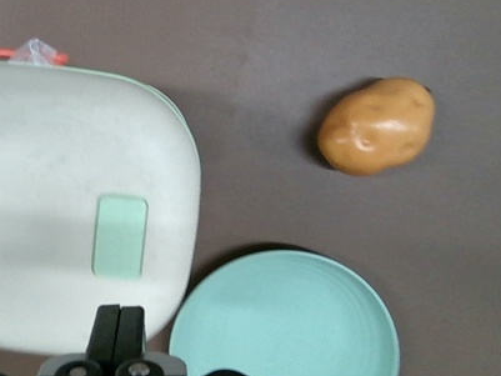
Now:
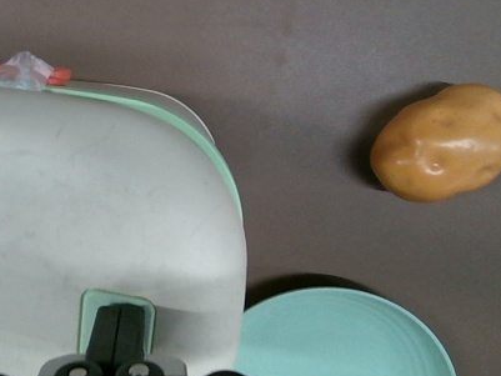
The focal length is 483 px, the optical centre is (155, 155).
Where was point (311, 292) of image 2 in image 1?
[271, 256]
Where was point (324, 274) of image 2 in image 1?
[281, 242]
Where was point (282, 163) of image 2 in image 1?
[246, 145]
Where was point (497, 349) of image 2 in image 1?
[430, 306]
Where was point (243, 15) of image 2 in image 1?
[212, 21]
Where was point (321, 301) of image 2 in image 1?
[280, 264]
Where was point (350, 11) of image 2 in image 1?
[300, 18]
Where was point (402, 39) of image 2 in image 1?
[344, 41]
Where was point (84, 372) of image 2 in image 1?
on the gripper
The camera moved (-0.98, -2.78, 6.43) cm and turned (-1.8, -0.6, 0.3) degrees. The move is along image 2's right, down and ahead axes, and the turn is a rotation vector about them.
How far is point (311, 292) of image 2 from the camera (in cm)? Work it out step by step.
Match in image 1: (271, 256)
Lens distortion: small
Without the rotation = (271, 256) rotated by (1.8, 0.6, -0.3) degrees = (276, 240)
Shift in y = 240 - 292 = -52 px
Pixels from centre = 240 - 155 = 85 px
Depth = (focal length * move down - pixels from centre * move ahead) / shift = (483 * (-2.78) - 85 * 6.43) / (-52) = (-1342.74 - 546.55) / (-52) = -1889.29 / (-52) = 36.3 cm
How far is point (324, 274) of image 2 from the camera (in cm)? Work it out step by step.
Match in image 1: (281, 242)
Lens distortion: small
Without the rotation = (281, 242) rotated by (1.8, 0.6, -0.3) degrees = (286, 226)
Shift in y = 226 - 274 = -48 px
Pixels from centre = 226 - 155 = 71 px
Depth = (focal length * move down - pixels from centre * move ahead) / shift = (483 * (-2.78) - 71 * 6.43) / (-48) = (-1342.74 - 456.53) / (-48) = -1799.27 / (-48) = 37.5 cm
